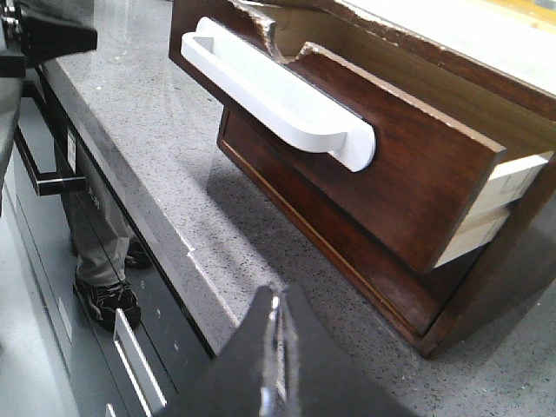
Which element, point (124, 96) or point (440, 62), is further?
point (124, 96)

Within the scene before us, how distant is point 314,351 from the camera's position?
78 mm

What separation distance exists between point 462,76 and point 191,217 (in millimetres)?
259

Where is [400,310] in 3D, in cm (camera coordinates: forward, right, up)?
(34.4, 9.6, -8.9)

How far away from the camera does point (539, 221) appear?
0.270 metres

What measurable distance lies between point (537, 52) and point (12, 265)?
1455 mm

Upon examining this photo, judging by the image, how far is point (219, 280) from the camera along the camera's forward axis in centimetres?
34.9

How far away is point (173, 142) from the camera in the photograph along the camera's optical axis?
0.515 m

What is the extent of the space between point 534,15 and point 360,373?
272mm

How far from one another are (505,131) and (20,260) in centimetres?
142.6

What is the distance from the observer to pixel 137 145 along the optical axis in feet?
1.605

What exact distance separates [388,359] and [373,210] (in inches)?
5.46

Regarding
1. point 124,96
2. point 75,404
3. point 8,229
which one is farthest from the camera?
point 8,229

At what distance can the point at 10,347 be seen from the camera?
1.096 meters

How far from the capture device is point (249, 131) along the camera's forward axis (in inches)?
18.67

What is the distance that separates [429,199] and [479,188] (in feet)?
0.083

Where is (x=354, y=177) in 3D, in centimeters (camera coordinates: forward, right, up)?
(26.0, 4.5, 1.3)

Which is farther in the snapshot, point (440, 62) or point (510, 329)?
point (510, 329)

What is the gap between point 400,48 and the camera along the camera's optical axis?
31.5cm

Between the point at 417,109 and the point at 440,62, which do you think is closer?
the point at 417,109

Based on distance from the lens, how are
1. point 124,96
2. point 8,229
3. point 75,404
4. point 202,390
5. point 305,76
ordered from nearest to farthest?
point 202,390, point 305,76, point 124,96, point 75,404, point 8,229

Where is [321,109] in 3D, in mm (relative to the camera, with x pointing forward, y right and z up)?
(261, 24, 56)

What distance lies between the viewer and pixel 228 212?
0.430 meters
